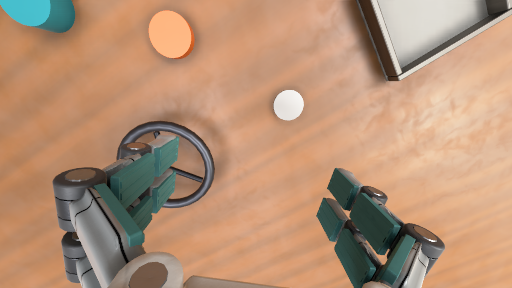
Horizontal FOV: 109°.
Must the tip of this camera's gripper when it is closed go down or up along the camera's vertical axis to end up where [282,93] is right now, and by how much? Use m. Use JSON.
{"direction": "up", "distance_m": 0.101}

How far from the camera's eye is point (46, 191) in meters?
0.309

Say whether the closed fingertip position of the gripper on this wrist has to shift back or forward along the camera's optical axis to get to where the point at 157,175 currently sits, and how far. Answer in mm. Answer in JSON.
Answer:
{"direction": "back", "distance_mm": 34}

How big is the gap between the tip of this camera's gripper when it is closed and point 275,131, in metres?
0.151

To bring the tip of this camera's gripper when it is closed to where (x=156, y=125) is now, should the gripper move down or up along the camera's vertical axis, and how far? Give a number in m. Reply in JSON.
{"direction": "up", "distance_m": 0.052}

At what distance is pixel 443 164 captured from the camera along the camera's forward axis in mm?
311

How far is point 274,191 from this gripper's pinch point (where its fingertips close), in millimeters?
186

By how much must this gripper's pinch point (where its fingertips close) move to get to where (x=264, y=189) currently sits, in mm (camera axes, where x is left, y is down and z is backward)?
(-17, 51, -172)

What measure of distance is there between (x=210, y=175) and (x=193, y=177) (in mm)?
26

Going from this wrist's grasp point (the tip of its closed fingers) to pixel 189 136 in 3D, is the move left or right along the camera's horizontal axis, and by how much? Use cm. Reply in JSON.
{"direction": "left", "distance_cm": 8.4}

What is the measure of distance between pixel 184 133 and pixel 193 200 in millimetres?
102

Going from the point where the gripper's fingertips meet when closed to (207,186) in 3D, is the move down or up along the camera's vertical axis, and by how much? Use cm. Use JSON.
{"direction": "down", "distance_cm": 3.2}

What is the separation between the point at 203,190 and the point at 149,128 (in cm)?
11.0

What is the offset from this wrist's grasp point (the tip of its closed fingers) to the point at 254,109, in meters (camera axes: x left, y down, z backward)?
(0.000, -0.080, -0.128)

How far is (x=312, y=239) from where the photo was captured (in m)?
0.357

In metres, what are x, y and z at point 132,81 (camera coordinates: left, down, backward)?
(0.174, -0.088, -0.257)

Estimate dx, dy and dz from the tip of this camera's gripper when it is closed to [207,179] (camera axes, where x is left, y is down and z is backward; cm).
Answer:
(6.6, 2.2, -11.1)

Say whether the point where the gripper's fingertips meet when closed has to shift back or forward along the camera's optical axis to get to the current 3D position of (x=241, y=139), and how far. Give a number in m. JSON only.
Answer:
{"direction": "forward", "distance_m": 0.142}

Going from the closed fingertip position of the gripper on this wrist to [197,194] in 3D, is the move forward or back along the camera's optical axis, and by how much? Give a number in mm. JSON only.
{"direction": "forward", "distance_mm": 119}

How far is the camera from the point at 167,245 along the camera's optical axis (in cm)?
35.3
